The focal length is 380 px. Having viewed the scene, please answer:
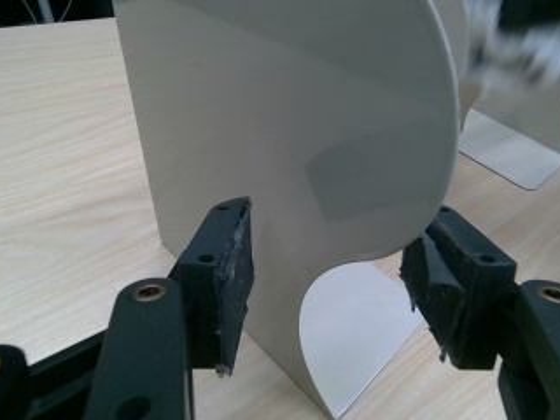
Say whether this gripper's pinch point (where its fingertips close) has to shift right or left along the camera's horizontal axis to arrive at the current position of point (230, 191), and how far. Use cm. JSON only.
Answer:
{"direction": "left", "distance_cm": 3.3}

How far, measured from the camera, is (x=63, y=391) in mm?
62

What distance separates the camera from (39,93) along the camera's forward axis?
1.125 feet

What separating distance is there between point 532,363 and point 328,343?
5.51 inches

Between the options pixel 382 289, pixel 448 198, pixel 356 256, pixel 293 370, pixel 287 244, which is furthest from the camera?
pixel 448 198

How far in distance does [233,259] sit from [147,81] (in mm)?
105

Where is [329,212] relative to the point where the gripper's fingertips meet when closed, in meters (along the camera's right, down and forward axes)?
(-0.003, -0.007, -0.021)

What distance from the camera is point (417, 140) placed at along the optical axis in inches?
2.71

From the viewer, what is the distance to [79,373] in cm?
6.6

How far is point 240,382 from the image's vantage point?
6.89 inches

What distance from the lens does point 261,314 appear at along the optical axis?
0.561 feet

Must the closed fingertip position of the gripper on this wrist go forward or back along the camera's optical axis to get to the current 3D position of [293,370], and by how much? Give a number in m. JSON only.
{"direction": "forward", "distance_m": 0.060}

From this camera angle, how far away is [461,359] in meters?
0.076

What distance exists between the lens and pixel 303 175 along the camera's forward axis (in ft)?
0.308

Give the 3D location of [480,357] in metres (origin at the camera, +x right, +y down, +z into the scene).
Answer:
(0.041, 0.030, 0.076)

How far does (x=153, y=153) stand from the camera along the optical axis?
0.610 feet

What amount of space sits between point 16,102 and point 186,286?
1.124 ft

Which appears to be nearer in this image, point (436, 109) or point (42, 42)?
point (436, 109)

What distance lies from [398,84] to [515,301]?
47mm

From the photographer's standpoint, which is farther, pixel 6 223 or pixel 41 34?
pixel 41 34

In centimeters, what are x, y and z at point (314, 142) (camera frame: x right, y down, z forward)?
(0.8, -1.5, 8.7)

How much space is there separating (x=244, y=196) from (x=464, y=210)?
0.677ft

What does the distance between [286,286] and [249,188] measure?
3.9 centimetres

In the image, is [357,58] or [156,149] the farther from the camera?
[156,149]

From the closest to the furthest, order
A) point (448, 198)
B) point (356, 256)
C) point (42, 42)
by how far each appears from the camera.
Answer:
point (356, 256)
point (448, 198)
point (42, 42)

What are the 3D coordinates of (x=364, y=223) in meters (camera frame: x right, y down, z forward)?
(0.019, 0.003, 0.086)

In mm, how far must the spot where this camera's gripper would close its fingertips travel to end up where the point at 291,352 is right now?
77
